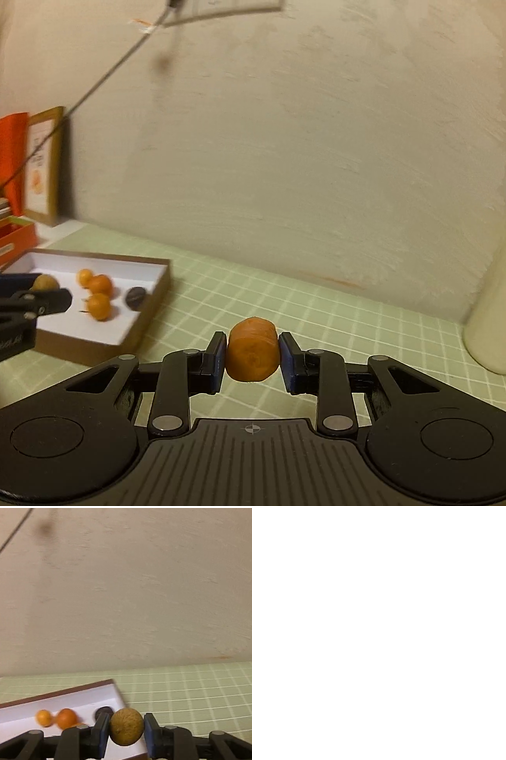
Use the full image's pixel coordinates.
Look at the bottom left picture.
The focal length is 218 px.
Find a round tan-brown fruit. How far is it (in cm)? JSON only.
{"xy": [126, 730], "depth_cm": 13.9}
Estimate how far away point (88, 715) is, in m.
0.407
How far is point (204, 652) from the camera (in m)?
0.551
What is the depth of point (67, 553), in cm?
46.8
